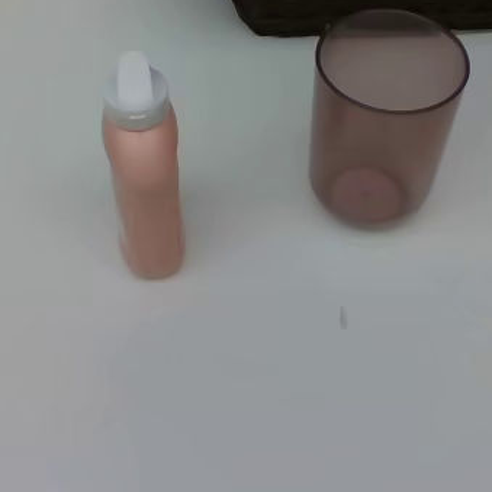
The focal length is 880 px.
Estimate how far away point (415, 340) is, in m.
0.418
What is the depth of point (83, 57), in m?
0.545
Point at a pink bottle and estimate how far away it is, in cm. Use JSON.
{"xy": [140, 122], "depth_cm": 37.1}
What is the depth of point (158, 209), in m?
0.400
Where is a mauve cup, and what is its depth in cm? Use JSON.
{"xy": [392, 70], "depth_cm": 43.8}
